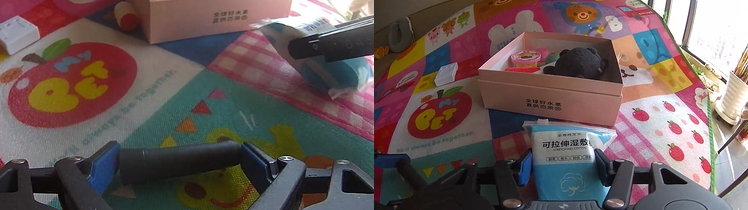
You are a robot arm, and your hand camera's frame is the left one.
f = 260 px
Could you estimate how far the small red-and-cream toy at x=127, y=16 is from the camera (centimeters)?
About 29.6 centimeters from the camera.
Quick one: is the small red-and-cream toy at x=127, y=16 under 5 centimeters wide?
Yes.
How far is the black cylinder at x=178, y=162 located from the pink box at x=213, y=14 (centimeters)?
Just about 19.6 centimeters.
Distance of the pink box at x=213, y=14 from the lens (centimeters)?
About 28.5 centimeters from the camera.
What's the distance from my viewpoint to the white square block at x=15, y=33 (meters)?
It's 0.273 meters away.
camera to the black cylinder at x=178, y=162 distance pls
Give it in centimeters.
Estimated at 13.6 centimeters.
